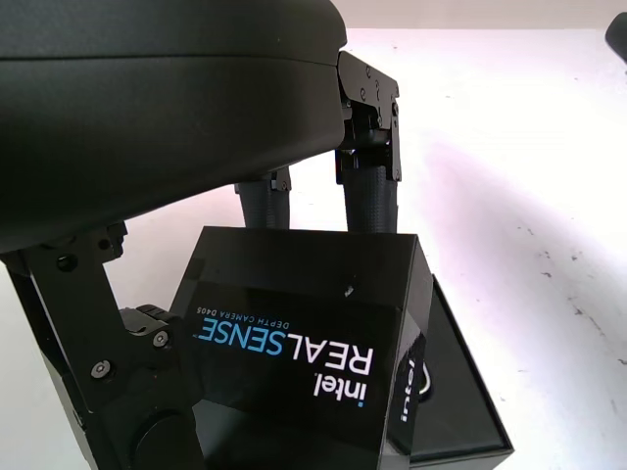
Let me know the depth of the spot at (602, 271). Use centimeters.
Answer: roughly 23 cm
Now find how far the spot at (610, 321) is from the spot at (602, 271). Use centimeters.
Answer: roughly 4 cm
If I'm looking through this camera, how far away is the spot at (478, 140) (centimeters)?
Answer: roughly 31 cm
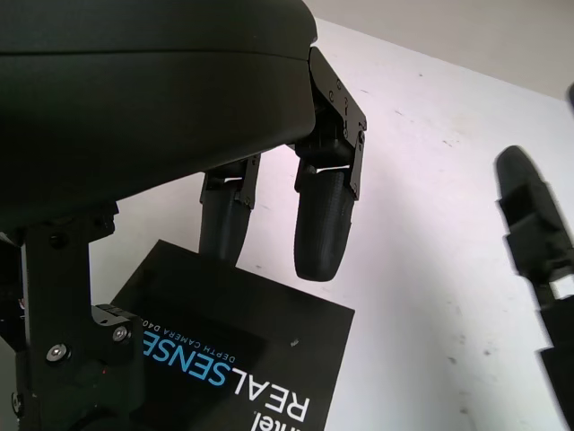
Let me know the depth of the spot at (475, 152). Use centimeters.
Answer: roughly 32 cm
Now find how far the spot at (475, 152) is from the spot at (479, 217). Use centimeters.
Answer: roughly 8 cm
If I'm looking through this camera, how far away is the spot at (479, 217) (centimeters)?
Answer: roughly 26 cm
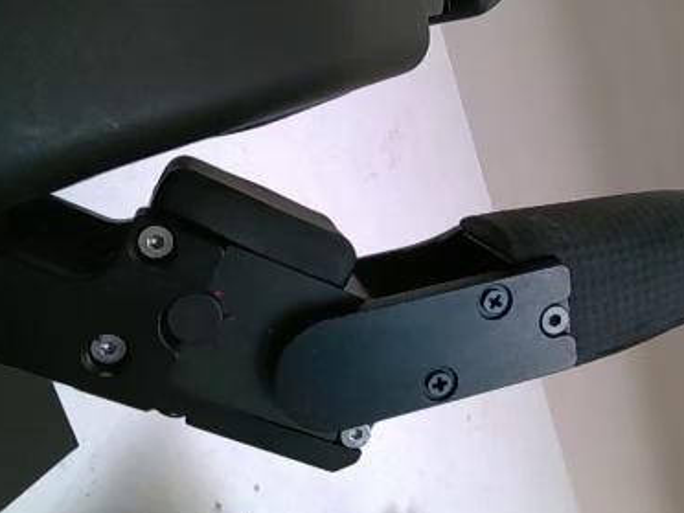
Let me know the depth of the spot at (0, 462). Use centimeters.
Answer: roughly 10 cm
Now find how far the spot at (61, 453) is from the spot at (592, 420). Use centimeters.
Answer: roughly 48 cm
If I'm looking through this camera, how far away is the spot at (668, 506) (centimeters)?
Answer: roughly 54 cm
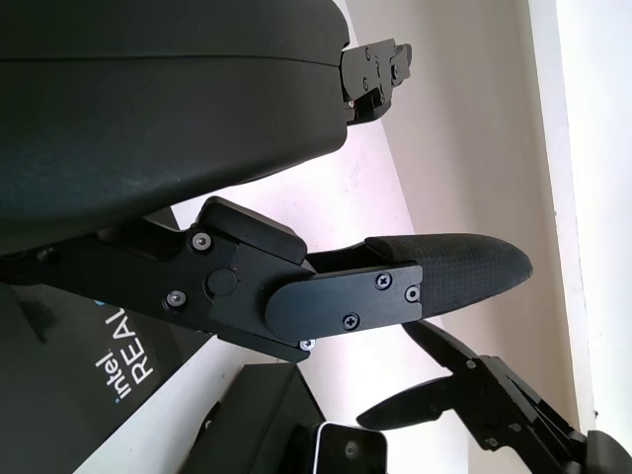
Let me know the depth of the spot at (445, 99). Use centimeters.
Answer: roughly 39 cm
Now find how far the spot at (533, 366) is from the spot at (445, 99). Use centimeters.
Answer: roughly 38 cm
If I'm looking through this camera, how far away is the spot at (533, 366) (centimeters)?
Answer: roughly 52 cm
